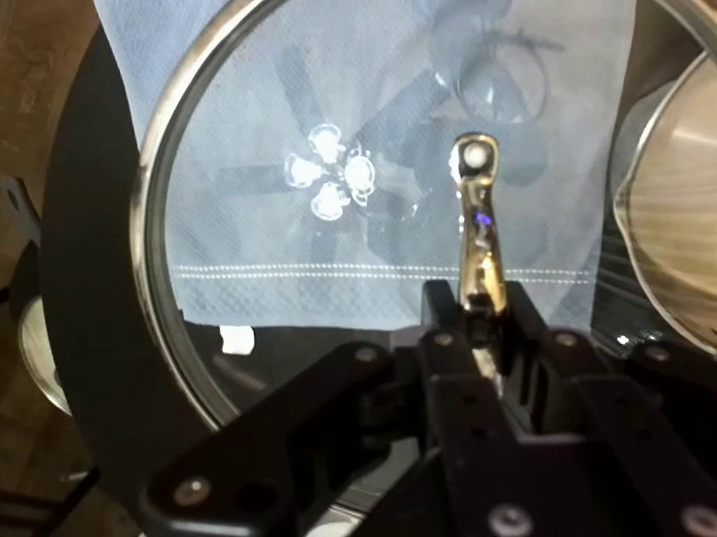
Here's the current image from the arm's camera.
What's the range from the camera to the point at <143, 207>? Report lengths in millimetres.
200 mm
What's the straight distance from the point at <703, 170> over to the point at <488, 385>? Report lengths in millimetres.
397 mm
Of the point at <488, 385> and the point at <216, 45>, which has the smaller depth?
The point at <488, 385>
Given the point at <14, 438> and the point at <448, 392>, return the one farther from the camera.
The point at <14, 438>
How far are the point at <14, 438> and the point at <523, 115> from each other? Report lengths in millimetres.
1748 mm
